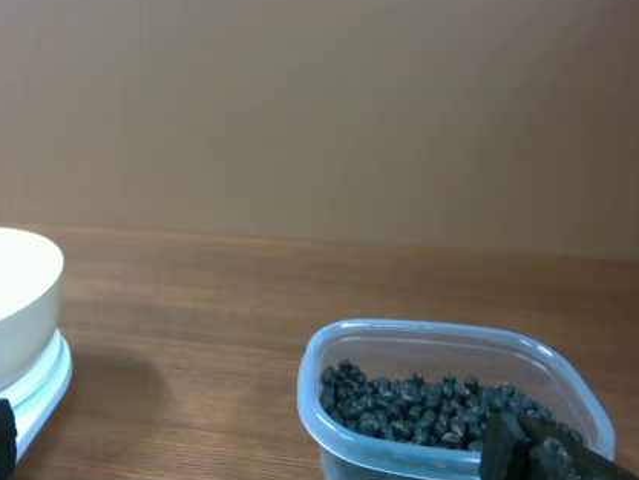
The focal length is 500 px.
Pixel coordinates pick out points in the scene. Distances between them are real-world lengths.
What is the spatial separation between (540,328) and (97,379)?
0.40 metres

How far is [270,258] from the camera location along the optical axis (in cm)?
58.2

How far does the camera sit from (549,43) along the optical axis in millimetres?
538

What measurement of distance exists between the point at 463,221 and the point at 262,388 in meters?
0.35

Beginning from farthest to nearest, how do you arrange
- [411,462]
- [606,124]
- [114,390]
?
[606,124], [114,390], [411,462]

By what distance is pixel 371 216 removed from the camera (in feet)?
2.04

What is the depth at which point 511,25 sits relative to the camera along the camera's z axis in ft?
1.74

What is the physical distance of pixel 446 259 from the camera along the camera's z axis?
0.60m

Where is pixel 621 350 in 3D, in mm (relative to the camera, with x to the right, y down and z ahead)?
(261, 97, 465)

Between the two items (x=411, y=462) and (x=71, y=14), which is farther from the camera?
(x=71, y=14)

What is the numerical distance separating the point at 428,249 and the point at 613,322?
0.20 metres

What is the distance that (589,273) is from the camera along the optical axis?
59.5cm

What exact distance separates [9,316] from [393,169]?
0.44 metres

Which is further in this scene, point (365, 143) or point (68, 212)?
point (68, 212)

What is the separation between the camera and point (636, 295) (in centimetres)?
55.7

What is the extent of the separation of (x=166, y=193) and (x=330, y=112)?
0.23 meters

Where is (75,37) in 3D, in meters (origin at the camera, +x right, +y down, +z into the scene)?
(-0.277, -0.231, 0.538)

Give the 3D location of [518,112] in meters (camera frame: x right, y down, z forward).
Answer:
(0.212, -0.137, 0.567)

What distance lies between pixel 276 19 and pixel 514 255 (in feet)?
1.28

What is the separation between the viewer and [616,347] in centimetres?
46.7

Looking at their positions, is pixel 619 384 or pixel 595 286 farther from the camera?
pixel 595 286

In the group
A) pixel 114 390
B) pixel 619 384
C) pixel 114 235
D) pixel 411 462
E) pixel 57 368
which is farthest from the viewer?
pixel 114 235

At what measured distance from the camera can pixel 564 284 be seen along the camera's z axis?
56.8cm
